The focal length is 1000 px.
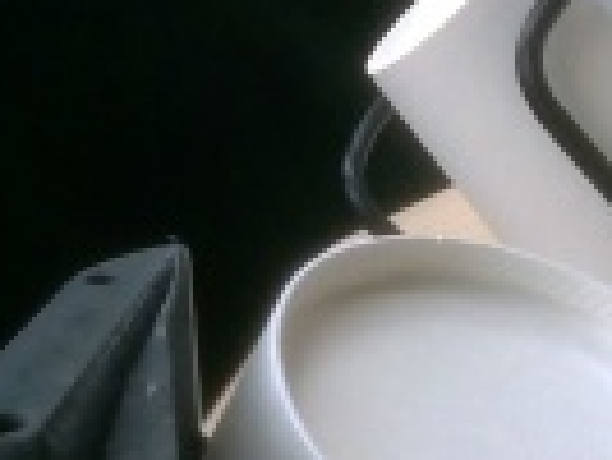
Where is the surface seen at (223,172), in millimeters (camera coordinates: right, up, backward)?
(-109, 79, -1401)

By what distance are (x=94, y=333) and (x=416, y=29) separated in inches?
7.39

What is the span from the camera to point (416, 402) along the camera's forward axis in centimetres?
9.4

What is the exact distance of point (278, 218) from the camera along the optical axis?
1.443 m

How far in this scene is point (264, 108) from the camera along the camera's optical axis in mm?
1441

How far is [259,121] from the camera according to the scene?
143.7cm

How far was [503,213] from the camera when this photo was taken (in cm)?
25.8

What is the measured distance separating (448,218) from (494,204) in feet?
1.041

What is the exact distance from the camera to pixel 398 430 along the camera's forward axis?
0.091 meters

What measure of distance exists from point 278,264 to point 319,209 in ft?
0.362

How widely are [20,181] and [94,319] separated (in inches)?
47.59

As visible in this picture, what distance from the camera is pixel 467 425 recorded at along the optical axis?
0.309 feet

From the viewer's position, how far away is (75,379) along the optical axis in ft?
0.246

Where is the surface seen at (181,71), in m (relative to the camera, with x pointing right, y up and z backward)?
(-0.163, 0.214, -1.384)

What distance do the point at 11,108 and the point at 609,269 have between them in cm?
110.7

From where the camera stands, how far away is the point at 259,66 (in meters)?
1.438

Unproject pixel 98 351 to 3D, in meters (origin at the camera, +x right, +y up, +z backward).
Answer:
(-0.016, -0.009, -0.080)
